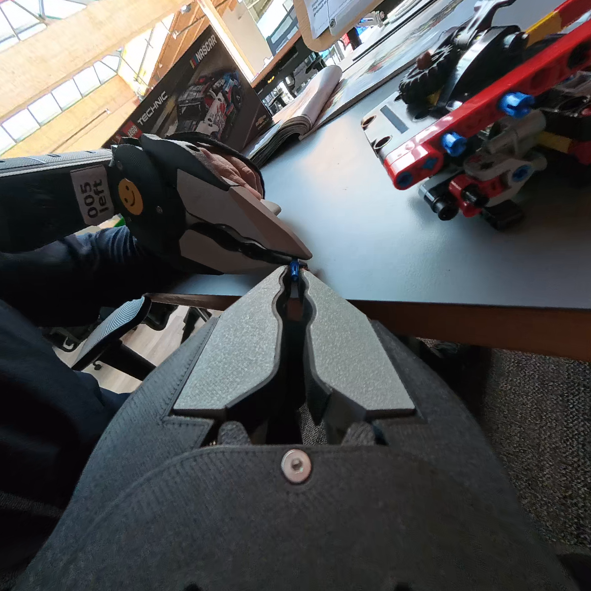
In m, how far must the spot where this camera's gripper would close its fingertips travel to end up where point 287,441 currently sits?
0.33

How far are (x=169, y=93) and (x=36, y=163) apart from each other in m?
0.79

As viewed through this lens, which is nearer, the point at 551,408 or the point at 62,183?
the point at 62,183

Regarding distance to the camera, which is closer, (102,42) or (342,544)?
(342,544)

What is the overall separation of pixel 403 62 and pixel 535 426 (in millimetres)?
732

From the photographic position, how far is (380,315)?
0.400ft

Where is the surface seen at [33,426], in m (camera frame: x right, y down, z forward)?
(-0.230, 0.115, 0.217)

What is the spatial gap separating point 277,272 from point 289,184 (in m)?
0.21

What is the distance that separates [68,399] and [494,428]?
79.8 cm

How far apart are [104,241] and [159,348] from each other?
1.89 meters

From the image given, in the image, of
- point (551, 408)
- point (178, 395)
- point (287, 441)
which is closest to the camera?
point (178, 395)

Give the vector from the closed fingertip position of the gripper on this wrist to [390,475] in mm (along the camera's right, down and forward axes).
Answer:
(19, 49, -104)

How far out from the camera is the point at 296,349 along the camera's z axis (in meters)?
0.33

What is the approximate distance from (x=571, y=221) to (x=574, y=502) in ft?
2.28

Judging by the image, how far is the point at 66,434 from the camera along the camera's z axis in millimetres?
238

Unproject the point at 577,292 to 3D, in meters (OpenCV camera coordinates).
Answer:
(0.081, -0.001, 0.071)

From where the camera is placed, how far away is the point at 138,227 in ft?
0.64

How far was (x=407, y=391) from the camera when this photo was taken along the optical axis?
0.07m

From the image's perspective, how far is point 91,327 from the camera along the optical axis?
106.07 inches

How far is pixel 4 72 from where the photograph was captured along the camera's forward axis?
142.32 inches

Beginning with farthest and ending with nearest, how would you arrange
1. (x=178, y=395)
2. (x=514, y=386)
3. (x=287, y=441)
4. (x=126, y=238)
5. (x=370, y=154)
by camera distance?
(x=514, y=386) → (x=287, y=441) → (x=126, y=238) → (x=370, y=154) → (x=178, y=395)

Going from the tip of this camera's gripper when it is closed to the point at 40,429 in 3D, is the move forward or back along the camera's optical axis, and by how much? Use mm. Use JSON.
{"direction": "forward", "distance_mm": 68}

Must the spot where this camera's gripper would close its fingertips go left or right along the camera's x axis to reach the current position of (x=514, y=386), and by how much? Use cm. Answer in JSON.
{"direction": "right", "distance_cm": 53.1}

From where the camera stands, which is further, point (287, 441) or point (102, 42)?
point (102, 42)

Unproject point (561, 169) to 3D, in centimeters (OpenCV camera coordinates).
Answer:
(9.7, -4.6, 9.1)

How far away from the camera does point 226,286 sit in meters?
0.23

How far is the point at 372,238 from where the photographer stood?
143 millimetres
